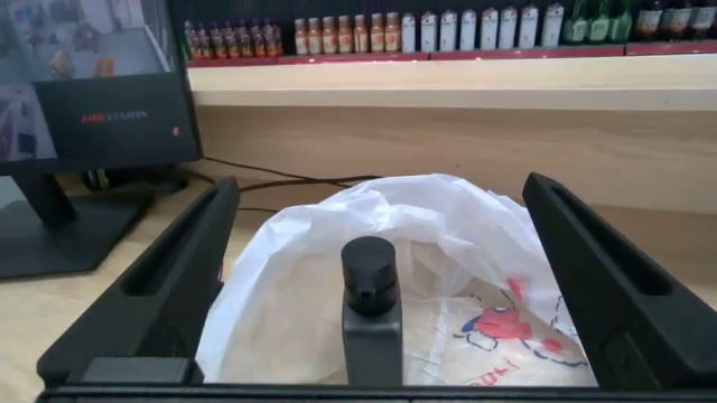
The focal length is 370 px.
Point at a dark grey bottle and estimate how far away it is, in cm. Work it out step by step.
Pixel: (372, 294)
Edge pixels: (343, 312), (400, 310)
Size in pixels = sqrt((400 - 343)^2 + (312 - 310)^2) = 57 px
Real size: about 3.4 cm
Depth = focal length * real size / size in pixels = 370 * 3.4 / 57 = 22.1 cm
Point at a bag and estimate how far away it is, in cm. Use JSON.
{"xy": [491, 335], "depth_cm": 32.3}
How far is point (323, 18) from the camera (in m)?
1.929
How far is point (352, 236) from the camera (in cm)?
28.3
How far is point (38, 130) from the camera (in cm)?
42.9
